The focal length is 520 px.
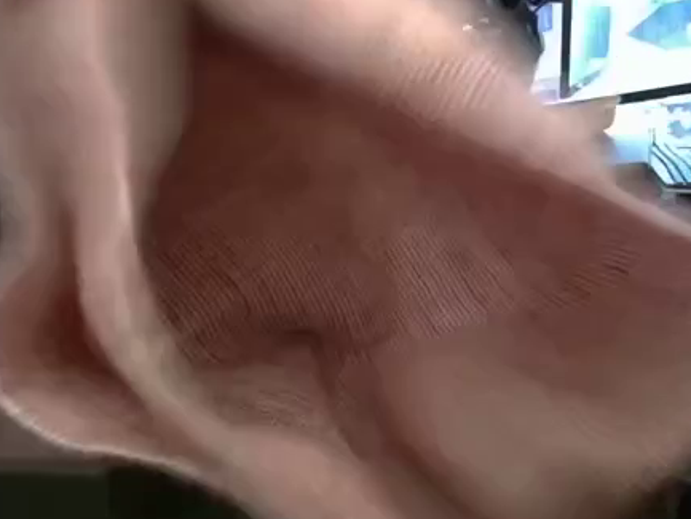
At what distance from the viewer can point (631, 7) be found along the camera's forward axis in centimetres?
317.9

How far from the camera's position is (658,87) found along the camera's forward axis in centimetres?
328.5

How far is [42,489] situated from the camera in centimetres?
3.5

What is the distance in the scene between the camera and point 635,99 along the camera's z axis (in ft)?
11.03

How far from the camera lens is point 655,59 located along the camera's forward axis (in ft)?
10.67
